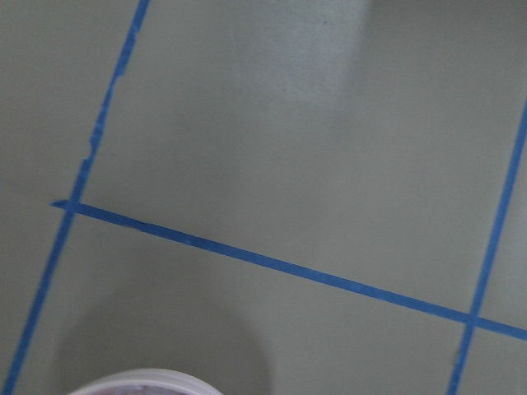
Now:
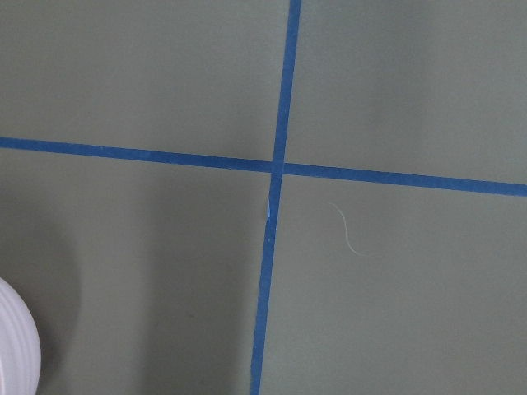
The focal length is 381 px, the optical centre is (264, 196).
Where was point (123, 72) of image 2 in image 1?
[351, 208]
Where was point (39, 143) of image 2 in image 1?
[259, 258]
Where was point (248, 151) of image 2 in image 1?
[450, 301]
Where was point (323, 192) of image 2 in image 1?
[506, 349]
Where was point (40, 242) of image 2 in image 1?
[244, 354]
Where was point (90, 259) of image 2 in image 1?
[291, 378]
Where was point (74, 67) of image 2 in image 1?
[306, 194]
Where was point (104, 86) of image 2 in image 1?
[332, 217]
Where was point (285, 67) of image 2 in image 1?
[492, 233]
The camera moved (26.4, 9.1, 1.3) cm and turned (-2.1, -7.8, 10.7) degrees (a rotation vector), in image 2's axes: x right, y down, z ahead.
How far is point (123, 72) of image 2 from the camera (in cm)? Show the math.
Same point in image 1: (351, 208)
Lens distortion: small
Corrected for the turn = (351, 208) rotated by (2.1, 7.8, -10.7) degrees = (407, 172)
Shift in x = 407 - 123 = 284 px
Pixels from centre = 407 - 264 = 143 px
Depth = (focal length * move right - pixels from centre * move ahead) / shift = (381 * 26.4 - 143 * 1.3) / 284 = (10058.4 - 185.9) / 284 = 9872.5 / 284 = 34.8 cm
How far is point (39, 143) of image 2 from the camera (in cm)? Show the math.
Same point in image 1: (259, 258)
Lens distortion: small
Corrected for the turn = (259, 258) rotated by (2.1, 7.8, -10.7) degrees = (321, 239)
Shift in x = 321 - 39 = 282 px
Pixels from centre = 321 - 264 = 57 px
Depth = (focal length * move right - pixels from centre * move ahead) / shift = (381 * 26.4 - 57 * 1.3) / 282 = (10058.4 - 74.1) / 282 = 9984.3 / 282 = 35.4 cm
